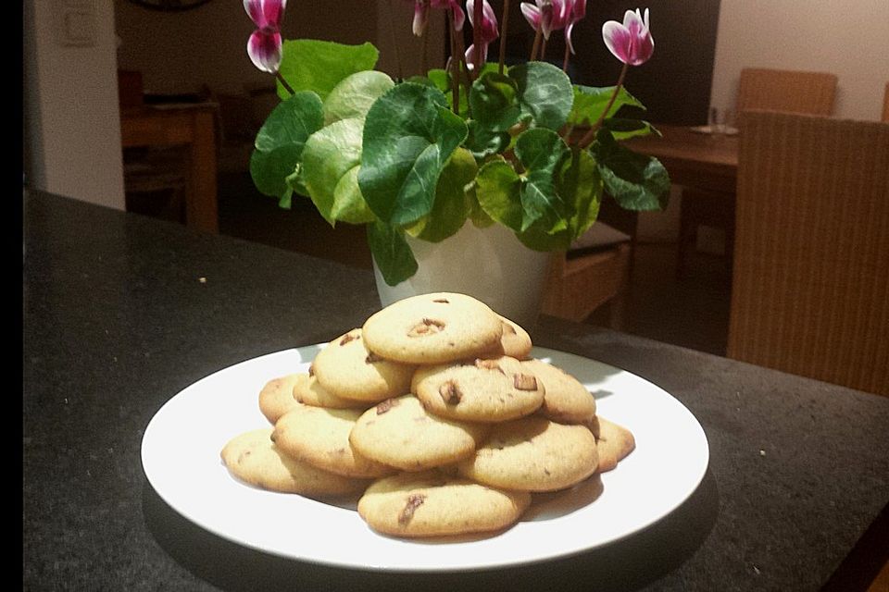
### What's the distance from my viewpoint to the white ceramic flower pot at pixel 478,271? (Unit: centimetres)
The depth is 87.1 centimetres.

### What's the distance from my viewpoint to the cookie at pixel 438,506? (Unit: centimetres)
The depth is 63.3 centimetres.

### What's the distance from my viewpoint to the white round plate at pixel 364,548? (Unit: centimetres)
The depth is 62.2 centimetres.

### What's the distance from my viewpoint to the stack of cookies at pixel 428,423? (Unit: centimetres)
The depth is 65.6 centimetres.

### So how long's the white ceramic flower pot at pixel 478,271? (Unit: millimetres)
Somewhere around 109 millimetres.

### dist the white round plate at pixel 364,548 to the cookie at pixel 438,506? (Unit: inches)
I get 1.6 inches.

